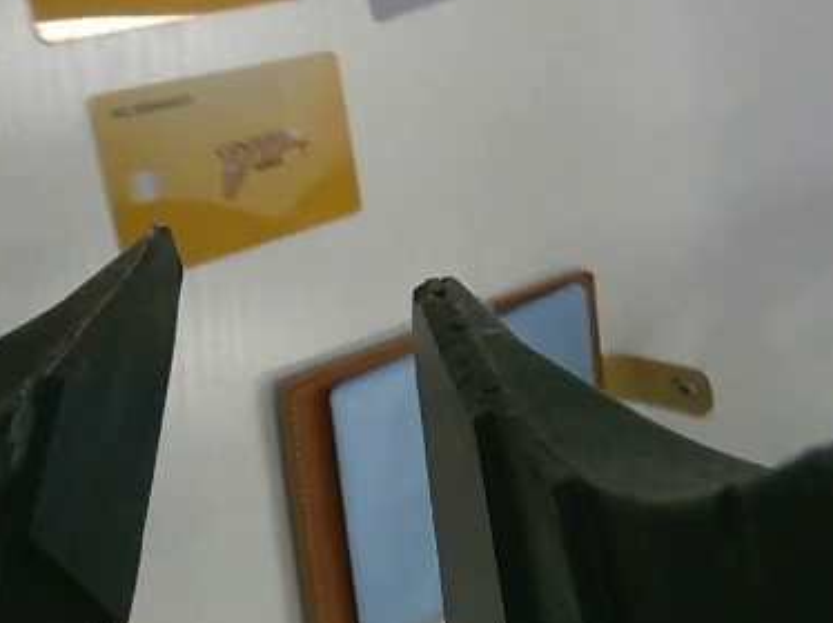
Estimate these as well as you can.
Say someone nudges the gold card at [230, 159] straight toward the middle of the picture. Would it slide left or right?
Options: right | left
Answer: right
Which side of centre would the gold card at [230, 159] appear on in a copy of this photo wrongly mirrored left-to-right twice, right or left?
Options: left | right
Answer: left
